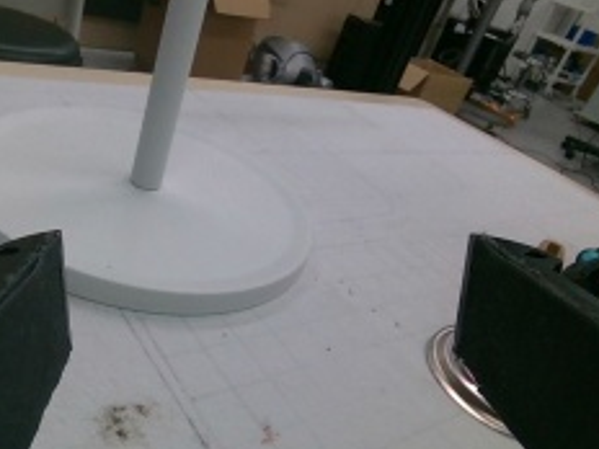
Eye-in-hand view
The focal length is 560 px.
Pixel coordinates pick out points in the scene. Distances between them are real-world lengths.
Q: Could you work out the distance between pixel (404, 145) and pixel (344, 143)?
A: Approx. 8.4 cm
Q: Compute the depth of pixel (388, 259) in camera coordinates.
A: Approx. 37.5 cm
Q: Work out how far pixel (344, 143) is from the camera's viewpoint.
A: Approx. 55.1 cm
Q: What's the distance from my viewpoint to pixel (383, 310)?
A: Approx. 32.0 cm
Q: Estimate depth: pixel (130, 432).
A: Approx. 19.1 cm
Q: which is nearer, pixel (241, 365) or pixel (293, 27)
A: Pixel (241, 365)
